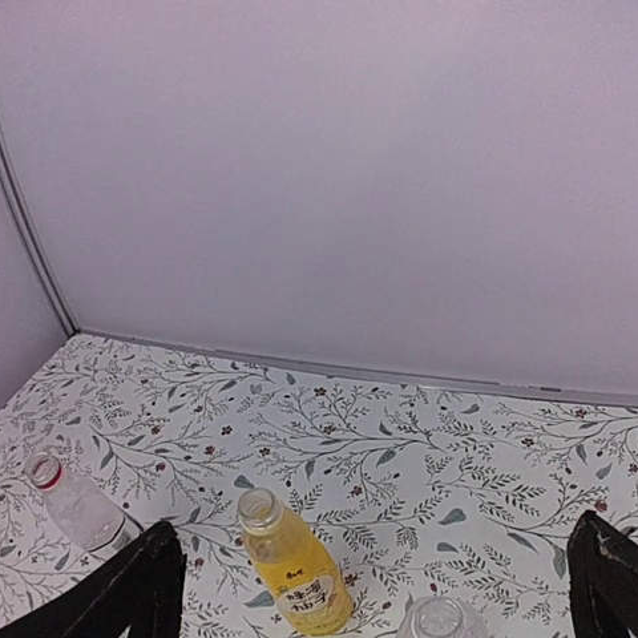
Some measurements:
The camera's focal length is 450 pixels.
(1) What horizontal-and-vertical displacement aligns the gripper with the orange-filled bottle at pixel 297,570 in centimeters?
Solution: left by 5.1, down by 19.4
(2) How far to go forward till I'm level with the orange-filled bottle at pixel 297,570 in centimeters?
Solution: 11.7
